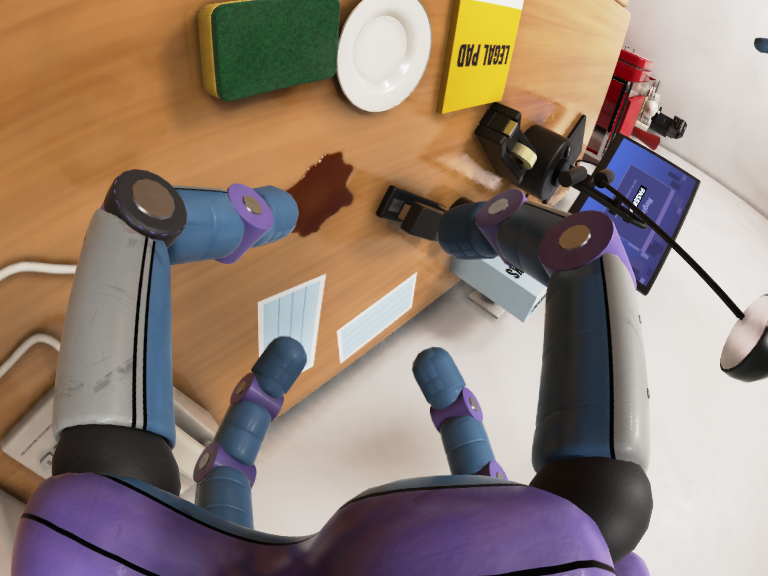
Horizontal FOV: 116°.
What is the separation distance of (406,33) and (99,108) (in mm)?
271

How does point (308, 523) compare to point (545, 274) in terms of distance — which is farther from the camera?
point (308, 523)

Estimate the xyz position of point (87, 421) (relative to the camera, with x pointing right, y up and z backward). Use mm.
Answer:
(-45, -20, -43)

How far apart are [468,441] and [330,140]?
0.929ft

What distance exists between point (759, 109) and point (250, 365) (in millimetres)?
2908

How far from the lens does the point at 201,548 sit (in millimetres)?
38

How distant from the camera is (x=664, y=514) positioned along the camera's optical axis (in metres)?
0.477

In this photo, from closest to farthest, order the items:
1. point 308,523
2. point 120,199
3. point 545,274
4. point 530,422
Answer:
1. point 120,199
2. point 545,274
3. point 308,523
4. point 530,422

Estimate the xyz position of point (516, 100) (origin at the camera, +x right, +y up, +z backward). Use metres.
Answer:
(0.217, 0.307, -0.545)

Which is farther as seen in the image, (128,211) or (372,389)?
(372,389)

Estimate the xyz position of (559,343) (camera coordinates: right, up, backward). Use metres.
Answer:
(0.035, -0.011, -0.070)

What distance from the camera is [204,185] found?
0.264 meters

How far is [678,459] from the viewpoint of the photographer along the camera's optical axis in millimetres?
555

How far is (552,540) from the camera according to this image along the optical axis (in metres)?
0.025

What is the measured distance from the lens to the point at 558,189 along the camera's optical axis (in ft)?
3.458

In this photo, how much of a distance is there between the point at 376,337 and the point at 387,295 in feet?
0.331

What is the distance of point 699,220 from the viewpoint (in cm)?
129.9

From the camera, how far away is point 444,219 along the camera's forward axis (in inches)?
5.68

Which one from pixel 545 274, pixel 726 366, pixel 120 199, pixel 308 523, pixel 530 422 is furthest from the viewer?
pixel 530 422

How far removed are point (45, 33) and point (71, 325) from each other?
0.673 ft

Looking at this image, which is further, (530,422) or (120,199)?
(530,422)

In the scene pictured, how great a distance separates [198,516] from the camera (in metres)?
0.044

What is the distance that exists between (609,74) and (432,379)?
3.747ft
